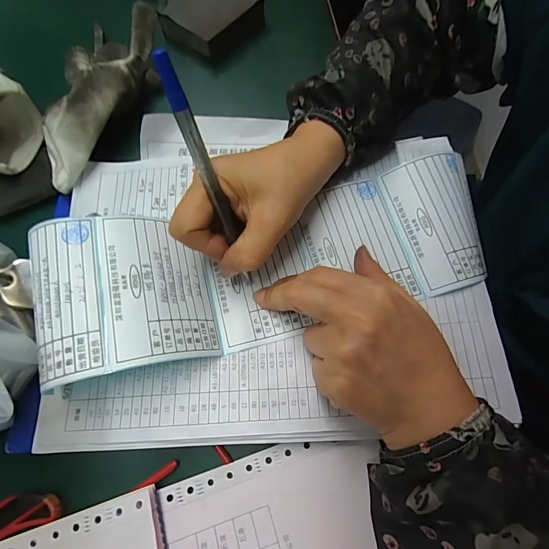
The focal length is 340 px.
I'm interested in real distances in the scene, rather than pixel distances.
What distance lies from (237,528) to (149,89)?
0.344 meters

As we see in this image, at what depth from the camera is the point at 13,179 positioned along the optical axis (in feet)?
0.924

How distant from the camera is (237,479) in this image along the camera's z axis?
0.674ft

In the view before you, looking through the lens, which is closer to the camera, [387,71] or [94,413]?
[94,413]

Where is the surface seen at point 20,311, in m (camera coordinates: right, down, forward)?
(-0.169, 0.024, 0.224)

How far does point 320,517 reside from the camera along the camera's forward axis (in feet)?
0.647

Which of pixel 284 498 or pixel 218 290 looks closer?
pixel 284 498

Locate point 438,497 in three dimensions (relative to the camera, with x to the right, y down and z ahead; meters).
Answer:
(0.075, 0.102, 0.154)

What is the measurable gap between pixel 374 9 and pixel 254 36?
12.5 centimetres

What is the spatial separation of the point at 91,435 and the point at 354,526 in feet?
0.542

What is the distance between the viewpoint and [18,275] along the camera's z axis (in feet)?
0.748

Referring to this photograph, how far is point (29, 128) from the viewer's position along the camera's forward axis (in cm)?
28.6

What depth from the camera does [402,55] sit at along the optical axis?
24.2 cm

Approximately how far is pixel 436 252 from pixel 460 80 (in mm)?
149

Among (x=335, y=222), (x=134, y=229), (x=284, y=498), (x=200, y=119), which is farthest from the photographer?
(x=200, y=119)

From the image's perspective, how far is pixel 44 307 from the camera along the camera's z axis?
19.3 cm

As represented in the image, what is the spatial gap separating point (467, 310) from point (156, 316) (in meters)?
0.200

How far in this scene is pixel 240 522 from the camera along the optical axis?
19.7 centimetres

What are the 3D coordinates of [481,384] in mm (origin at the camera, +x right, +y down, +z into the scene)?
(129, 68, 211)

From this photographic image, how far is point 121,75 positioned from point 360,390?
29.5cm

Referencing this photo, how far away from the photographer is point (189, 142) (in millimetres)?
167

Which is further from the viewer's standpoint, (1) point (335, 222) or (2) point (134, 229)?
(1) point (335, 222)

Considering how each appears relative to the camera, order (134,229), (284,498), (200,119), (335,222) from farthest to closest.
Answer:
(200,119)
(335,222)
(134,229)
(284,498)
